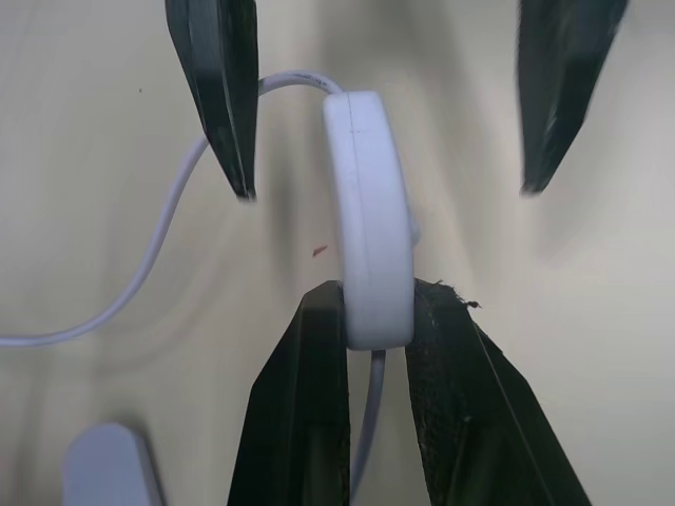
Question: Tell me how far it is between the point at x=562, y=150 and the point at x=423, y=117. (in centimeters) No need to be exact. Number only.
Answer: 11

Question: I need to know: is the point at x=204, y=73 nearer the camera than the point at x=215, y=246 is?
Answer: Yep.

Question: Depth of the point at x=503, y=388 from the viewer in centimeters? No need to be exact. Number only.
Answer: 6

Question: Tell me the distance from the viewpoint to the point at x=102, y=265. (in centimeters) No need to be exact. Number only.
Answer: 21

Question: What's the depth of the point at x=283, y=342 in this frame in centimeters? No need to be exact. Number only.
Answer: 7

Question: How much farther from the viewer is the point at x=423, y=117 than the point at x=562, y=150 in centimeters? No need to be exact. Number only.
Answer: 10

